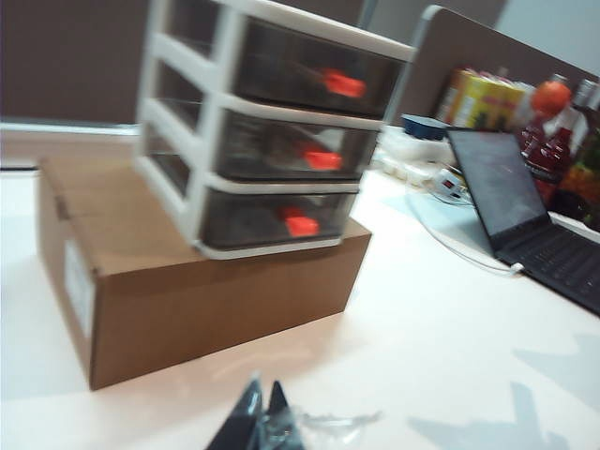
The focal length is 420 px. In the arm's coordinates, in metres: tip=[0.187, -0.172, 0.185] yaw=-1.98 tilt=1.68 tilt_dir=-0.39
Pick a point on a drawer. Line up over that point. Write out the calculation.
Drawer: pixel (273, 123)
Where the gripper would land: below the image
Error right in the image ≈ -0.019 m
Error up in the image ≈ 0.198 m
Image right, in the arm's axes = (cos(yaw), sin(yaw)) = (cos(-1.98), sin(-1.98)) = (-0.398, -0.917)
Image up, in the arm's axes = (-sin(yaw), cos(yaw)) = (0.917, -0.398)
Move = error right · image right + error up · image up = -0.019 · (-0.398, -0.917) + 0.198 · (0.917, -0.398) = (0.189, -0.061) m
Goal = tip + move = (0.187, -0.172) + (0.189, -0.061) = (0.376, -0.233) m
Length of the move = √(0.189² + (-0.061)²) = 0.199 m
Lined up before moving (within 0.02 m)? 0.199 ≥ 0.02, so no
